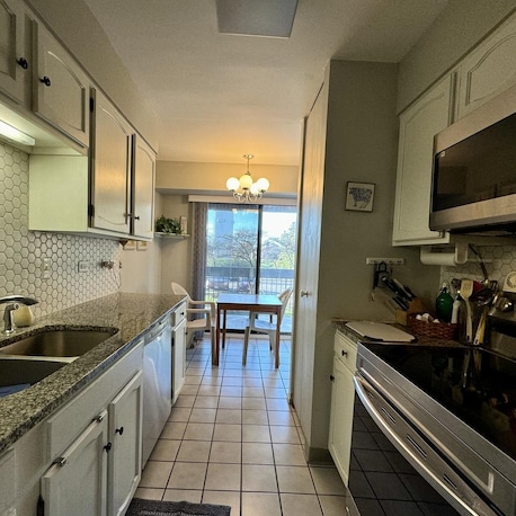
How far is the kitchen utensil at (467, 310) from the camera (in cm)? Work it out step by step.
Opposite edges: (465, 279), (466, 341)
Real span ≈ 29.3 cm
Span in the image = sqrt((466 - 465)^2 + (341 - 279)^2) = 62 px
Focal length ≈ 340 px
Depth = focal length * real span / span in the image = 340 * 29.3 / 62 = 160.7 cm
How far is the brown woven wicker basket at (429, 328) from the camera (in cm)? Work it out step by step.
Opposite edges: (406, 323), (457, 330)
Real span ≈ 25.6 cm
Span in the image = sqrt((457 - 406)^2 + (330 - 323)^2) = 51 px
Depth = focal length * real span / span in the image = 340 * 25.6 / 51 = 170.7 cm
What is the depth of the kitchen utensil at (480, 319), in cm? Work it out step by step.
Opposite edges: (487, 286), (472, 343)
Real span ≈ 26.6 cm
Span in the image = sqrt((487 - 472)^2 + (343 - 286)^2) = 59 px
Depth = focal length * real span / span in the image = 340 * 26.6 / 59 = 153.3 cm
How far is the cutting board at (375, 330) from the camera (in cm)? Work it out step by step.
Opposite edges: (345, 324), (414, 339)
Real span ≈ 36.6 cm
Span in the image = sqrt((414 - 345)^2 + (339 - 324)^2) = 71 px
Depth = focal length * real span / span in the image = 340 * 36.6 / 71 = 175.3 cm
